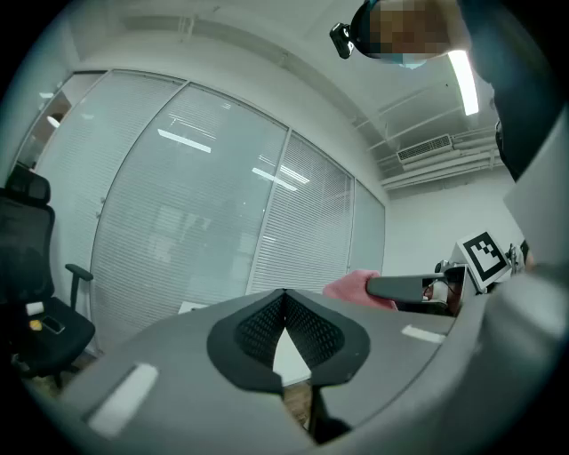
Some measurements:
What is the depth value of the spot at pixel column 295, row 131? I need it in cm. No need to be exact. Roughly 124cm.
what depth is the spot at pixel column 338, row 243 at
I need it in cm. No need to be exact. It's 141cm away.
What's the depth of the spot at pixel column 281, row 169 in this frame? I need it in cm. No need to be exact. Roughly 113cm.
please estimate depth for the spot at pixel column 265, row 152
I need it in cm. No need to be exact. Looks like 105cm.
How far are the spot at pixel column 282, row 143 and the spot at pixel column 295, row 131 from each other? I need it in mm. That's roughly 281mm.
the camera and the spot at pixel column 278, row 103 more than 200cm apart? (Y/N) N.
